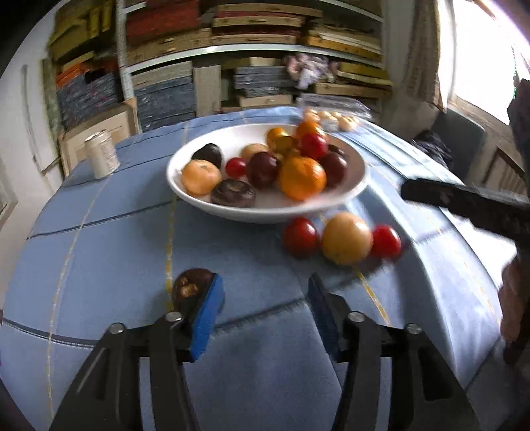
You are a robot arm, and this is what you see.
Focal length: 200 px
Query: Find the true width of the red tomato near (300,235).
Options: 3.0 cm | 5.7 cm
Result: 3.0 cm
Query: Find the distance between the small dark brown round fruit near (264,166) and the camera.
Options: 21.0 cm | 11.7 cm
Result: 21.0 cm
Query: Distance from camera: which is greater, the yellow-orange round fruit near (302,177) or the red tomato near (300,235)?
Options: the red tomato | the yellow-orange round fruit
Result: the yellow-orange round fruit
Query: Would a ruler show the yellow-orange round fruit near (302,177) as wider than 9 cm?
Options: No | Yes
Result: No
